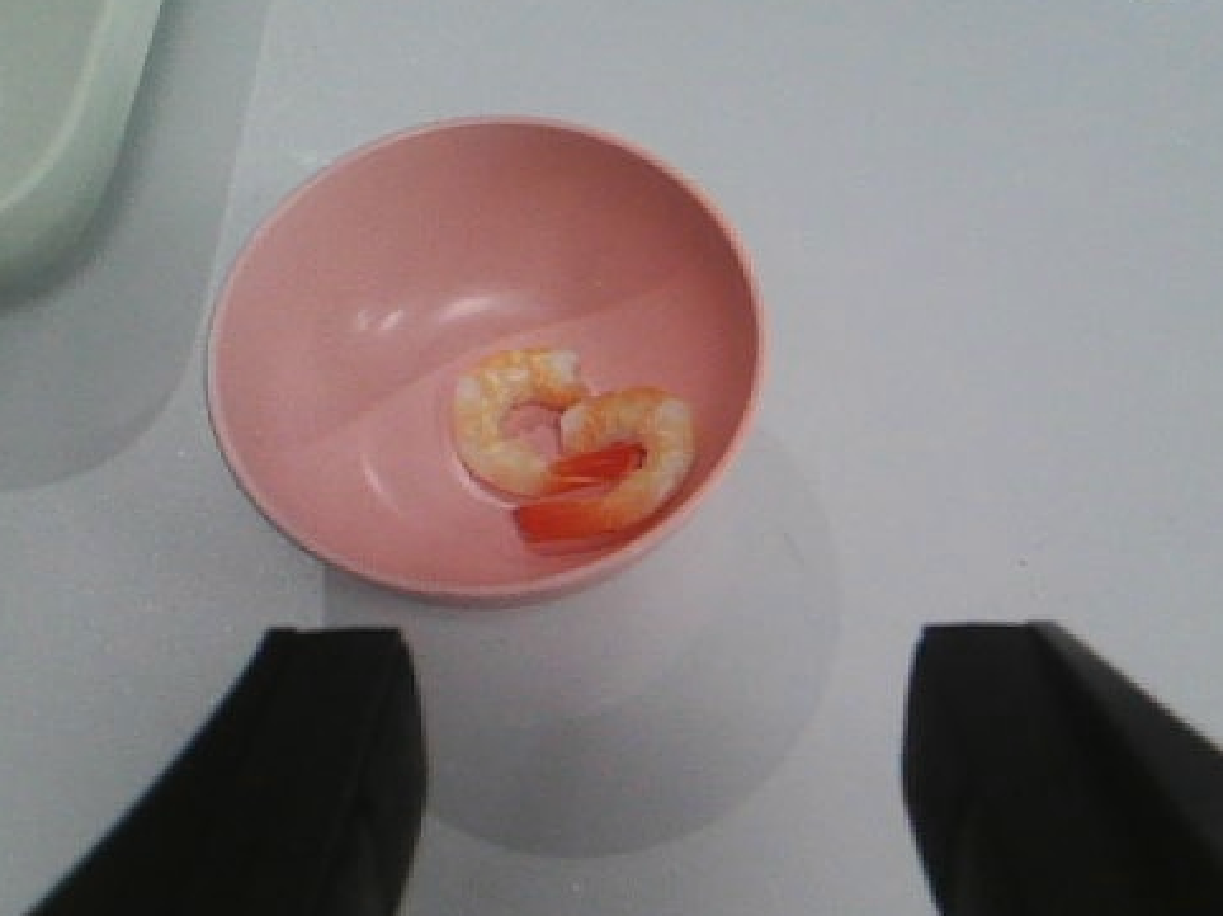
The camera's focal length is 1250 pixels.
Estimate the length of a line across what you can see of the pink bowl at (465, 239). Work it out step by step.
Actual size ≈ 13.3 cm
Edges: (209, 360), (762, 360)
Apparent size = 762 - 209 = 553 px
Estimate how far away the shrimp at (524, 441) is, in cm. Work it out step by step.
Actual size ≈ 4.3 cm
Edges: (511, 350), (532, 495)
Apparent size = √((532 - 511)² + (495 - 350)²) = 147 px
Depth = focal length × actual size / apparent size = 1250 × 4.3 / 147 = 36.6 cm
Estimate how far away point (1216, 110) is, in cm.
41.8
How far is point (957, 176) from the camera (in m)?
0.404
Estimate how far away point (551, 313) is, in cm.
35.9
